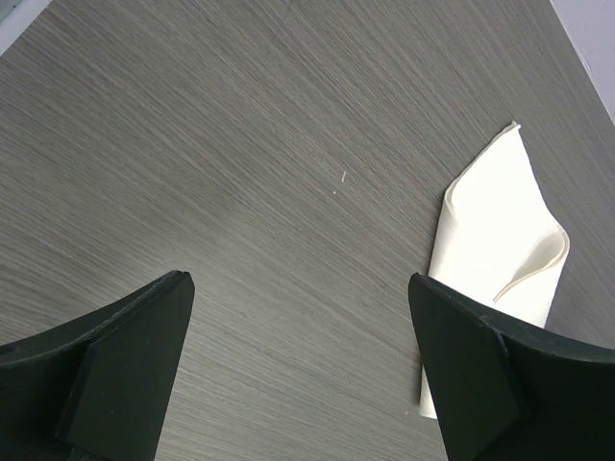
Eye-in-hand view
Prompt: How far are you from the large cream-white cloth napkin at [501, 247]? Measure from the fingertips. (Unit: mm)
Response: 403mm.

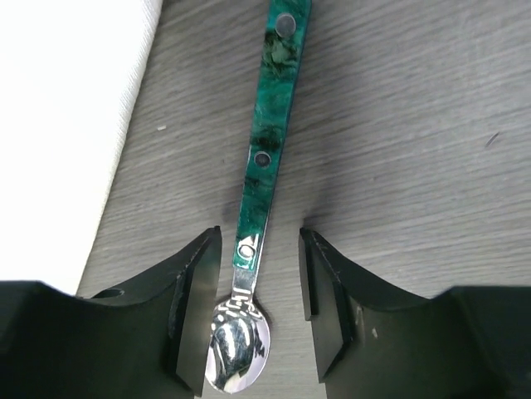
Prompt: How far are you from the spoon at [241, 340]? Measure from the fingertips. (Unit: mm)
Response: 66mm.

